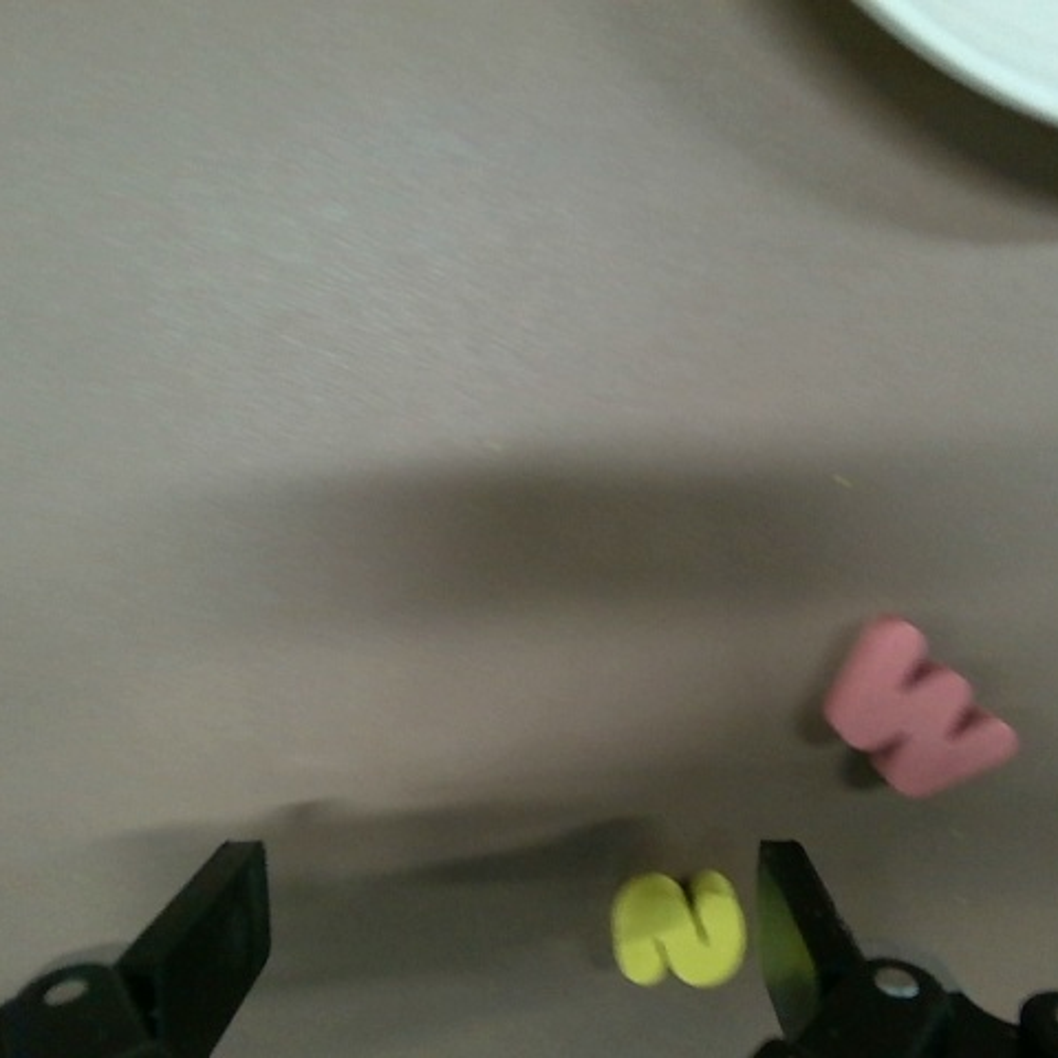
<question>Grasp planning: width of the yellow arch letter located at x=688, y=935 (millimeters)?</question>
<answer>26 mm.</answer>
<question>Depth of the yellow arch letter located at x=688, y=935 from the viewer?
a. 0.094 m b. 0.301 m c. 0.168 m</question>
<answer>c</answer>
